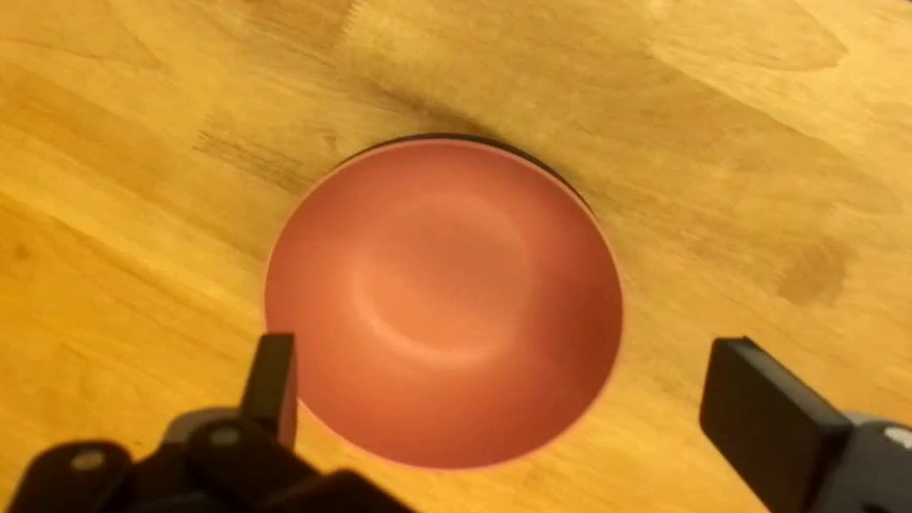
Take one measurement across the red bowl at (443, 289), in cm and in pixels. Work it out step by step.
Actual size ≈ 17.7 cm
Opposite edges: (371, 147), (518, 458)
Size in pixels = √((518 - 371)² + (458 - 147)²) = 344 px
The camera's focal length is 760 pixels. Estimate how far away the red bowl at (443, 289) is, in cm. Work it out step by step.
Distance from the camera = focal length × actual size / size in pixels = 760 × 17.7 / 344 = 39.1 cm
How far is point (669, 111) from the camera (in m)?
0.395
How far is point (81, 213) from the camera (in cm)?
46.7
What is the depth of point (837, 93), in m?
0.379
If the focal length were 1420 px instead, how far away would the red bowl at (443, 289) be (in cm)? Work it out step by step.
Distance from the camera = focal length × actual size / size in pixels = 1420 × 17.7 / 344 = 73.1 cm
